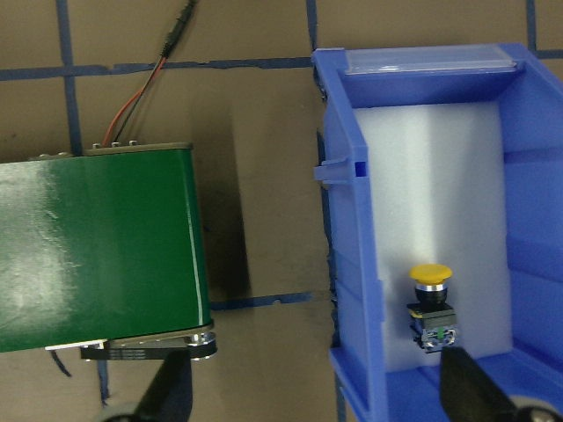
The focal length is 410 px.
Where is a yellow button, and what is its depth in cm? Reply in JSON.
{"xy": [428, 274], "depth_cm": 38.5}
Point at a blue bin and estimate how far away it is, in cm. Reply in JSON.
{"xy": [501, 74], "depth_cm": 37.7}
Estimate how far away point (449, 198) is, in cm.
41.6
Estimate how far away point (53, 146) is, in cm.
38.0
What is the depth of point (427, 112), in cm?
40.8
